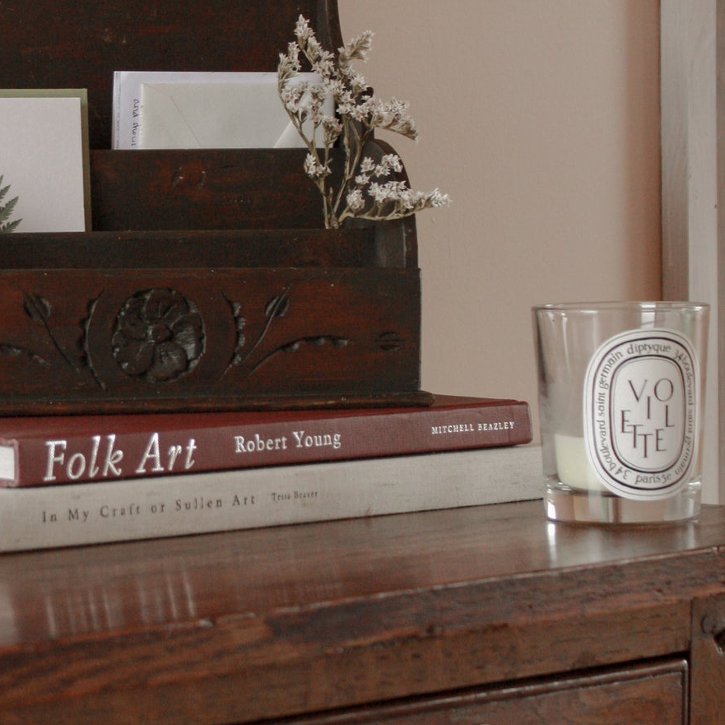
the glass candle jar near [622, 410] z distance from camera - 0.93 m
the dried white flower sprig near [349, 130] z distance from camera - 1.05 m
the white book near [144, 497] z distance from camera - 0.89 m
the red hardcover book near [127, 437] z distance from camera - 0.89 m
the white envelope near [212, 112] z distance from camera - 1.08 m
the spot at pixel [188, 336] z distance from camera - 0.98 m
